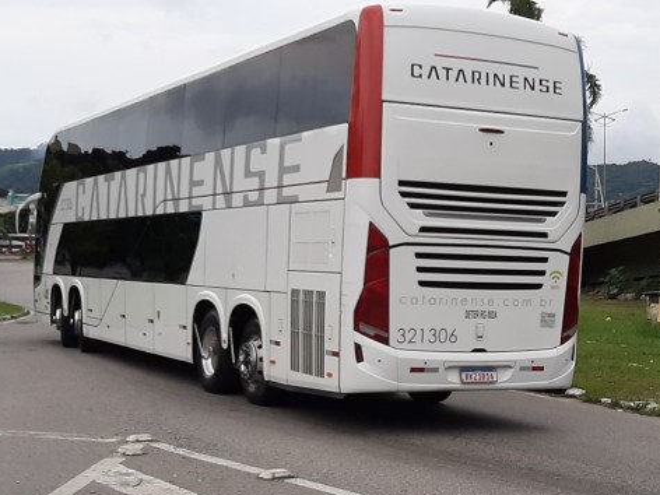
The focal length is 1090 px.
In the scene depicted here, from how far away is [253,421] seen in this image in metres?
11.4

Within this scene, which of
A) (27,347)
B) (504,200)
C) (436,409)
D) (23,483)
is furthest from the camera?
(27,347)

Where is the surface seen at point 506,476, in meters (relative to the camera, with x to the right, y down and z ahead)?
(1.39, 1.80, 8.62)

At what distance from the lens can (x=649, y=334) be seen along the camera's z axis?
24129 millimetres

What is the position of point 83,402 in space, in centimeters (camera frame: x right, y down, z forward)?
(-289, 181, 1281)

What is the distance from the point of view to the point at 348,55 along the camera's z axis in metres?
10.7

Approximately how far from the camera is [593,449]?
10.1m

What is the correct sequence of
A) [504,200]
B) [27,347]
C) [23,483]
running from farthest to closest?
[27,347], [504,200], [23,483]

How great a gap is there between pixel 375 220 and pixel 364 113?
101cm

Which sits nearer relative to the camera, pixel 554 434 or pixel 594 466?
pixel 594 466

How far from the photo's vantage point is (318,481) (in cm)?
823

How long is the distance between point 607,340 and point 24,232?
13.0m

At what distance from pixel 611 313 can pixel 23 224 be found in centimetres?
1817

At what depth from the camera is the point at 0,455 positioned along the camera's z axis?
9.18 meters

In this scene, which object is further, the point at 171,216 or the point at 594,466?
the point at 171,216

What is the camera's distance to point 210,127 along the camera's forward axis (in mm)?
13994

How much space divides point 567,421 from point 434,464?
3.40 metres

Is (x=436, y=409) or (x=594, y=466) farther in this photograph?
(x=436, y=409)

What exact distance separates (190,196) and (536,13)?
28732 mm

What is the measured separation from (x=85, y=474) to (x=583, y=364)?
10928mm

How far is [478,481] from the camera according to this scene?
8348mm

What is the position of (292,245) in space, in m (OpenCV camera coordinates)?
(-0.39, -0.02, 11.65)

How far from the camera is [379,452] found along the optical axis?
32.0ft
